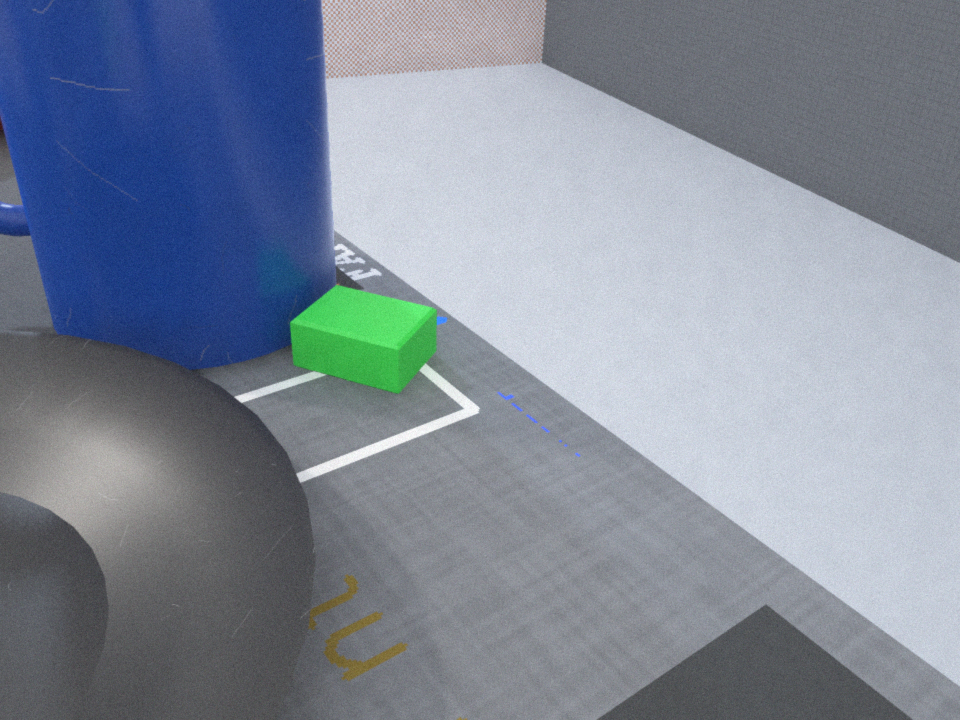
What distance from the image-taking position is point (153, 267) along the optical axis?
23.1 centimetres

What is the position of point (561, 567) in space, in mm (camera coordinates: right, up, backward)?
(18, -46, -192)

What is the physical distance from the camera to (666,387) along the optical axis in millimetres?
1773

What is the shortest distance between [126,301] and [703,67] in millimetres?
3212

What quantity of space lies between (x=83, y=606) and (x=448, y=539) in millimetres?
77

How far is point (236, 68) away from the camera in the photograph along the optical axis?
0.700 feet

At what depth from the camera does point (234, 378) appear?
0.819ft

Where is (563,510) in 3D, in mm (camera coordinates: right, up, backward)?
(20, -36, -208)

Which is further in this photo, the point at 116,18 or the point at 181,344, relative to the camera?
the point at 181,344

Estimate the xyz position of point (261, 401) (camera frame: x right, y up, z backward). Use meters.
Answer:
(-0.061, -0.012, -0.241)

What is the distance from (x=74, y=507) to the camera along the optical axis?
19.4cm

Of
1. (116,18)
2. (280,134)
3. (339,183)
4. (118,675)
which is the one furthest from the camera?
(339,183)

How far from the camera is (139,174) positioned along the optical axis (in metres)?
0.217

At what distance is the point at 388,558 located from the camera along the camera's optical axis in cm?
19.2

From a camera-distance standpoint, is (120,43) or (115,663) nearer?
(115,663)

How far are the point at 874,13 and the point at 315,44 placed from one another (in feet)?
8.735

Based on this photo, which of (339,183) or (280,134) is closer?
(280,134)

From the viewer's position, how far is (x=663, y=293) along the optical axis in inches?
83.99

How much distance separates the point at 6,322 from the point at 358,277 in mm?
113

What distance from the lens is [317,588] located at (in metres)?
0.183

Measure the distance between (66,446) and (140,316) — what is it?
0.155 ft

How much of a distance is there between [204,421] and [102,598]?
4.5 centimetres

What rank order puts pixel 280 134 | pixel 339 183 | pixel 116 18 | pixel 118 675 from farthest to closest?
1. pixel 339 183
2. pixel 280 134
3. pixel 116 18
4. pixel 118 675
